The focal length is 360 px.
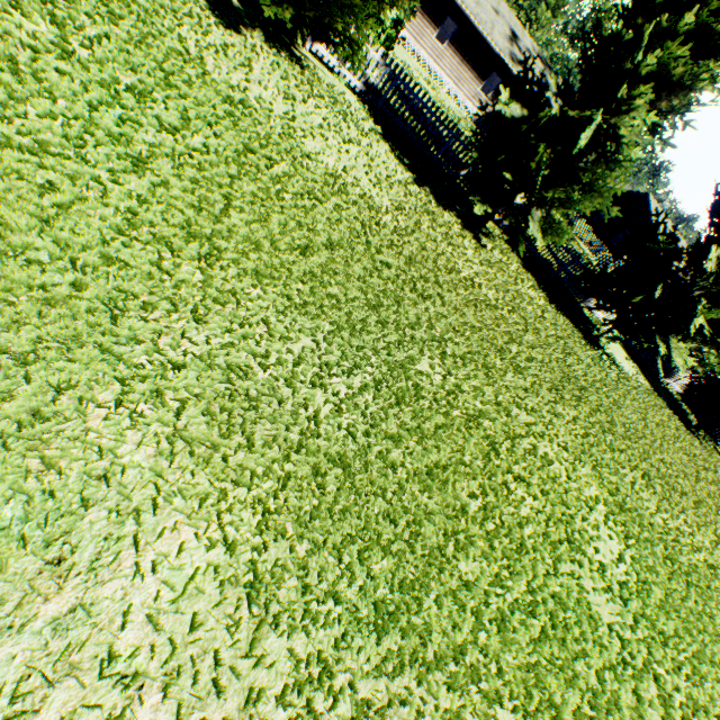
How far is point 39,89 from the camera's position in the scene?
3467 millimetres

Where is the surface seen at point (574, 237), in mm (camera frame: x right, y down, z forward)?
(20929, -11920, 35156)

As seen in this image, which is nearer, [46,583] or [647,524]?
[46,583]

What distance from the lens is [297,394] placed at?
3.44m

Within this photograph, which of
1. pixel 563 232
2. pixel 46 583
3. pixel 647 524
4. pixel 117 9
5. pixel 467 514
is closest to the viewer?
pixel 46 583

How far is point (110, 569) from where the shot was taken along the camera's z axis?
2051mm

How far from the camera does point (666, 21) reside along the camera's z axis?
24.1 ft

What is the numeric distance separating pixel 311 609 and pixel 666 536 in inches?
350

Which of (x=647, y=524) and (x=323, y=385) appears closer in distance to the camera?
(x=323, y=385)

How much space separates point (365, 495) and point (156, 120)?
15.9 ft

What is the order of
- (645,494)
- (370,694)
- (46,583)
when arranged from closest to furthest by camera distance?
(46,583), (370,694), (645,494)

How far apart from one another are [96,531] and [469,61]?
35.7 m

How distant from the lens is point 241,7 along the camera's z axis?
8.59 metres

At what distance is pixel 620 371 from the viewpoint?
13961mm

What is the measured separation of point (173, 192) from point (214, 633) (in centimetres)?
398

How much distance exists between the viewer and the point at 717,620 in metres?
7.02

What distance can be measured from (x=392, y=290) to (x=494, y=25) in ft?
106

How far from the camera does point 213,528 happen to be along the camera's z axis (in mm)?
2482

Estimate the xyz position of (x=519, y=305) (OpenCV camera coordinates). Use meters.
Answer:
(4.40, -1.51, 9.96)

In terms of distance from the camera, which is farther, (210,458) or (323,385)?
(323,385)

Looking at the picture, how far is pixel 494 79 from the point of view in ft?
115

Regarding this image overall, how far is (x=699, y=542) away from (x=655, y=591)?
15.5ft

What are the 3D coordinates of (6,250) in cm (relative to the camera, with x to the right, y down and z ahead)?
(-247, -77, 251)
